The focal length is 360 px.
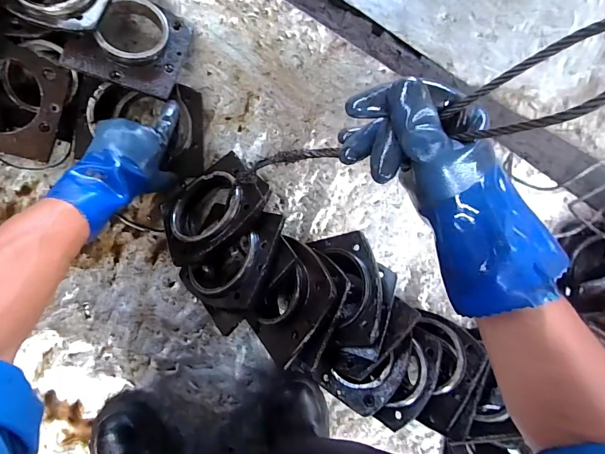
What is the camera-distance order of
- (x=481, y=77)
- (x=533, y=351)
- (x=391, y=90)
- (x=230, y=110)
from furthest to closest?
(x=481, y=77) → (x=230, y=110) → (x=533, y=351) → (x=391, y=90)

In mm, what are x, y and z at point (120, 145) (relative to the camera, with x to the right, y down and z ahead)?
(-235, -104, 444)

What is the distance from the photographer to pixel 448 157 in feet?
0.875

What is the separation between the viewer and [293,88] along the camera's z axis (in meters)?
0.587

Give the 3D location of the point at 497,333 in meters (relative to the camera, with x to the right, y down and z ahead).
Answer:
(0.169, 0.093, 0.340)

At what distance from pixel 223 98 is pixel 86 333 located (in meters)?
0.423

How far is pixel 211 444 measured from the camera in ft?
1.884

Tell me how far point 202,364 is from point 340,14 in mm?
619

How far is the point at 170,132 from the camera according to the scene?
19.23 inches

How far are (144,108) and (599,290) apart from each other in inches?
31.88

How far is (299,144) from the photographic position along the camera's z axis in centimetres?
59.5

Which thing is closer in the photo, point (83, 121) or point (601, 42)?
point (83, 121)

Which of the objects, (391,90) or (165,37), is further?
(165,37)

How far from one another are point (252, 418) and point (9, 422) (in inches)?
17.02

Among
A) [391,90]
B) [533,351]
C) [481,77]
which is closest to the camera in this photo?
[391,90]

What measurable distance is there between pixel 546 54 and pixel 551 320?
0.652 feet

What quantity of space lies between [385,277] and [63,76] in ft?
1.794

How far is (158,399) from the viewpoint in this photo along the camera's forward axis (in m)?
0.545

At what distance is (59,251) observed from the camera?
13.03 inches

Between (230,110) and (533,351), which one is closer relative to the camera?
(533,351)

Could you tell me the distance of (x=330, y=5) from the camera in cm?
61.4

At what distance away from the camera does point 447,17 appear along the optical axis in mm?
682

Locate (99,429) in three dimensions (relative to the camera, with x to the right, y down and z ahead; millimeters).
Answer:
(-297, 295, 500)
